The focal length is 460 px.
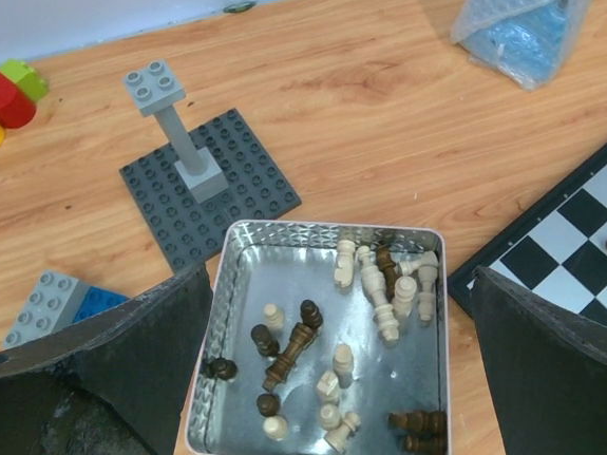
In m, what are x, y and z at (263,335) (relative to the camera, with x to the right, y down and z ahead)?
(-0.029, 0.080, 0.344)

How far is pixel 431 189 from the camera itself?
1.369 ft

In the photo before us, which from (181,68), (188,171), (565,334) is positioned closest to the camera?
(565,334)

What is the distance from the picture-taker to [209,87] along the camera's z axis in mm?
494

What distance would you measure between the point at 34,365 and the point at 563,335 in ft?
0.311

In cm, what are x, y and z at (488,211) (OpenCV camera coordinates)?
(16.8, -1.4, 40.2)

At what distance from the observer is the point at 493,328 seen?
125 millimetres

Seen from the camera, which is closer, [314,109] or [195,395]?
[195,395]

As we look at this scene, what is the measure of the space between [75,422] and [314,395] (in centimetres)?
29.1

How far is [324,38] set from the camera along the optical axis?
0.508 metres

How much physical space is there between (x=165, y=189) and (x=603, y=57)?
1.557 ft

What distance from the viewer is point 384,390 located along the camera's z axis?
34.6 cm

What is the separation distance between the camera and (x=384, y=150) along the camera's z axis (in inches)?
17.30

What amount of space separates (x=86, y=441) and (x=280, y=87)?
44.4cm

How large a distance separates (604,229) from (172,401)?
0.377 meters

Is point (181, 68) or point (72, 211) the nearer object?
point (72, 211)

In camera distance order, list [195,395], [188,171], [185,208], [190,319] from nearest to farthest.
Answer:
[190,319]
[195,395]
[188,171]
[185,208]

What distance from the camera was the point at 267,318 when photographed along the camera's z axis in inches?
14.36

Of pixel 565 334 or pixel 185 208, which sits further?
pixel 185 208

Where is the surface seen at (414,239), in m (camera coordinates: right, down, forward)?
(0.089, 0.009, 0.358)

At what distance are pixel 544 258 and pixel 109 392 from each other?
0.357 metres

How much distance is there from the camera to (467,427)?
334 mm

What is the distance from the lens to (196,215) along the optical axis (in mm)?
421
